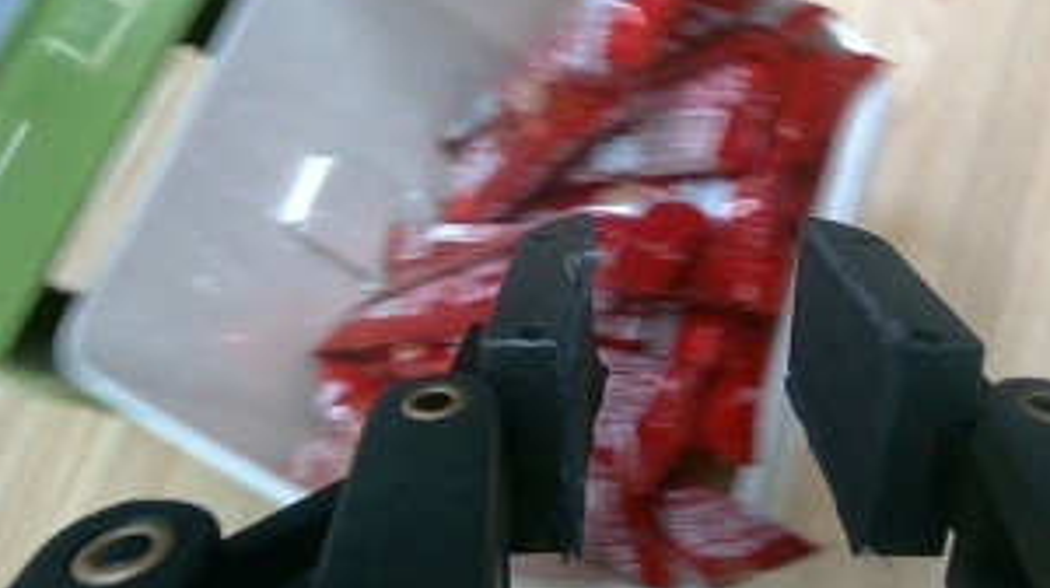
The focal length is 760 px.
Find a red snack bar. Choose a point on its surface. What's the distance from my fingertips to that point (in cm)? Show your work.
Where the fingertips would meet: at (691, 310), depth ≈ 11.4 cm
Red snack bar: at (733, 544), depth ≈ 13.8 cm
Ahead = object depth − fingertip depth = 13.8 − 11.4 = 2.4 cm
Right of the fingertips ≈ 1.0 cm
Down from the fingertips ≈ 4.4 cm
Straight-line distance = √(ahead² + right² + down²) = √(2.4² + 1.0² + 4.4²) = 5.1 cm
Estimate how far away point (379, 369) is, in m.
0.211
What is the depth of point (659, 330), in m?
0.153
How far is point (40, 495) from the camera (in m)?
0.372
